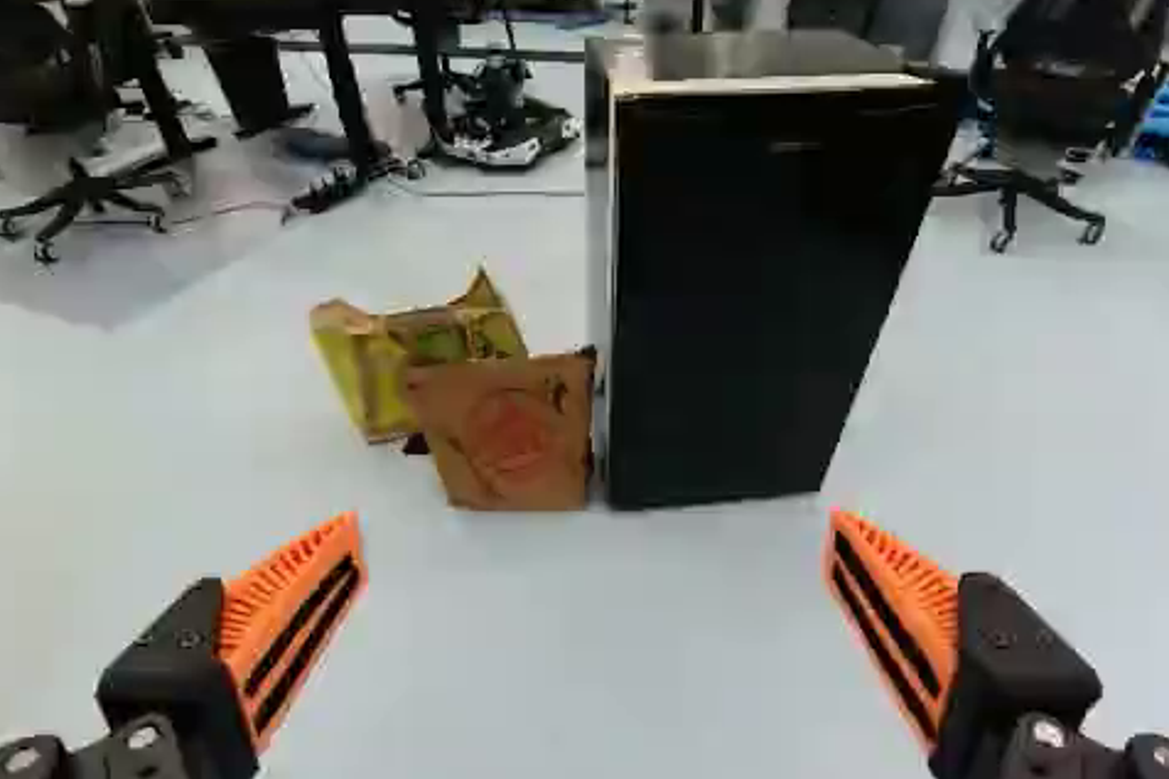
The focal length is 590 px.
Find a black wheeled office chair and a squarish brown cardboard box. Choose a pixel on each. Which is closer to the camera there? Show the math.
Black wheeled office chair: pixel (13, 43), depth ≈ 178.7 cm
Squarish brown cardboard box: pixel (512, 433), depth ≈ 115.6 cm
Comparison: 115.6 < 178.7
Closer to the camera: squarish brown cardboard box
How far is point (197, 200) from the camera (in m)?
2.471
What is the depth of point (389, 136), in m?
3.067
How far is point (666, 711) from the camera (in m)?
0.914
